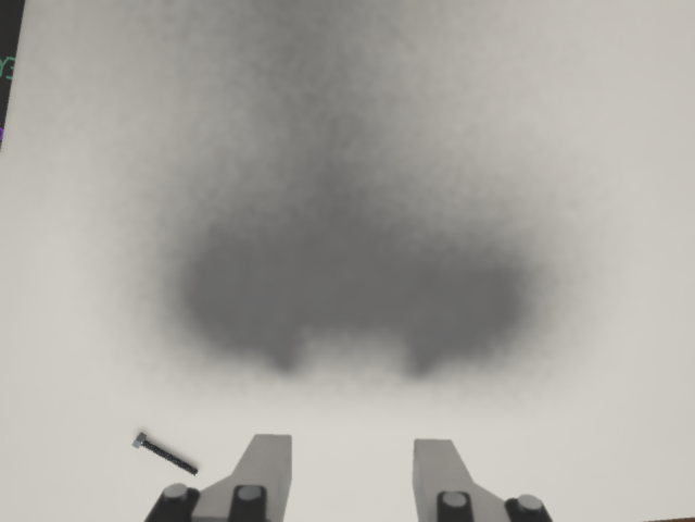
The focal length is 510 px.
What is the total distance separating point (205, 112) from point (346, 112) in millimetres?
43

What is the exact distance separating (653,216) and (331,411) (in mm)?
121

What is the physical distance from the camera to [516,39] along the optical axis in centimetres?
14.7

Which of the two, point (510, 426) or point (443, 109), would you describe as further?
point (510, 426)

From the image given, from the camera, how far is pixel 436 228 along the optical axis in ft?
0.525

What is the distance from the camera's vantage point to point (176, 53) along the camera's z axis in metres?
0.150

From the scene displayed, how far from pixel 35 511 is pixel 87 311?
8.1 centimetres

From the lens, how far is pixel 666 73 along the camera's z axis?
0.149m

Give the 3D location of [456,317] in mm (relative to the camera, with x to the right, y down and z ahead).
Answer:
(36, 18, 166)

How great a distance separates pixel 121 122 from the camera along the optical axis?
155 mm

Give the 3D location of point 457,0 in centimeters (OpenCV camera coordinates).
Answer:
(3.2, -7.4, 14.5)

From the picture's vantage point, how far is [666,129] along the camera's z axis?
0.152m

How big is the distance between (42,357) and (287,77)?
0.405 ft

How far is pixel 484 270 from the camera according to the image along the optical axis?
0.163 meters

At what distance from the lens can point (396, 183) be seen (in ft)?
0.515

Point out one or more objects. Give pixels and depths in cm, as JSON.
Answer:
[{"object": "bolt", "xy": [163, 454], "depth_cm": 17.6}]

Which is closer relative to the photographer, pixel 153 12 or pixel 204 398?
pixel 153 12
